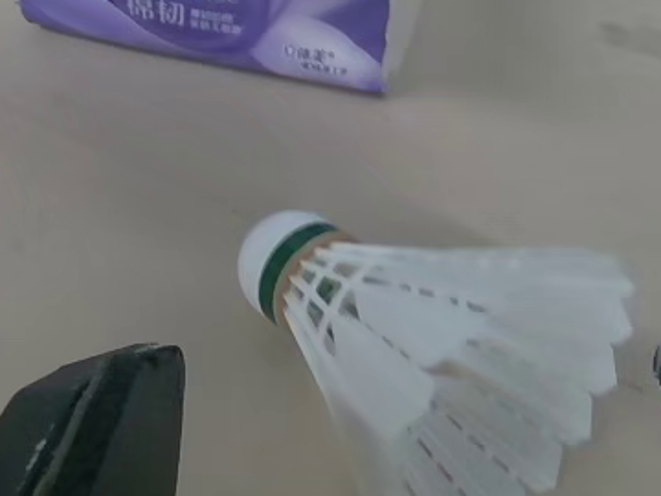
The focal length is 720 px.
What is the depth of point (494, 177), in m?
0.202
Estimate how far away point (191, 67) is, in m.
0.229
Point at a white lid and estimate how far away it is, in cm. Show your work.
Pixel: (268, 234)
Edges: (242, 288), (300, 212)
Size in the image = sqrt((300 - 242)**2 + (288 - 212)**2) = 96 px
Physical size ~ 2.2 cm
Distance = focal length * physical size / size in the image = 720 * 2.2 / 96 = 16.5 cm
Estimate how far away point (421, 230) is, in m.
0.187
